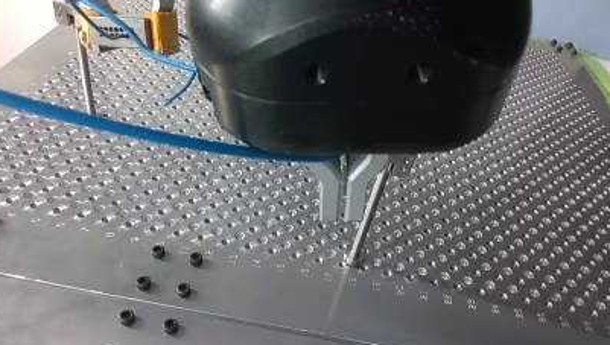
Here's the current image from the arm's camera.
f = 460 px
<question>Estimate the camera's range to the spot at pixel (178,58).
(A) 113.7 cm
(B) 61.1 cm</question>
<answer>B</answer>
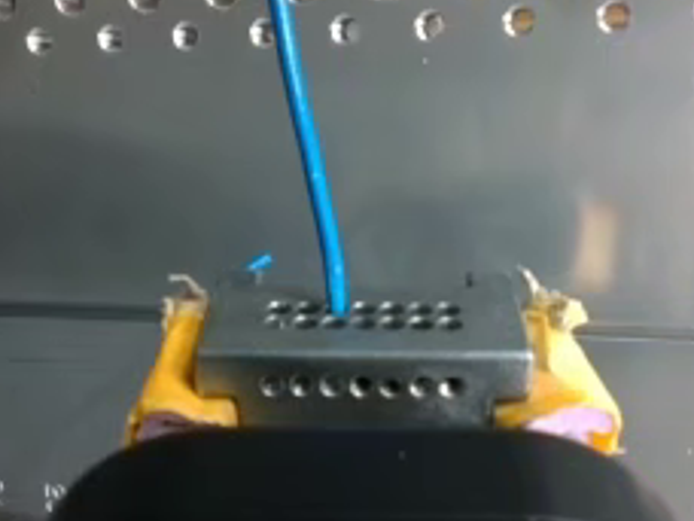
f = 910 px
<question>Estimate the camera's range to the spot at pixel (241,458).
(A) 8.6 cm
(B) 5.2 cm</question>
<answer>A</answer>
